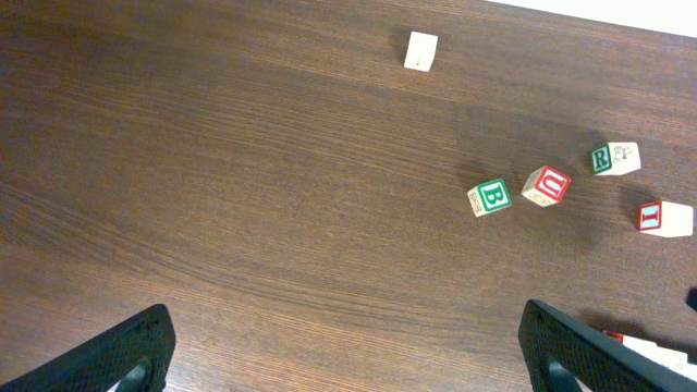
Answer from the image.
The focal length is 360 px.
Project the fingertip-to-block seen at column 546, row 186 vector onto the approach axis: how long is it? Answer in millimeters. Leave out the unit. 265
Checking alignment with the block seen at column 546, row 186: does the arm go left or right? right
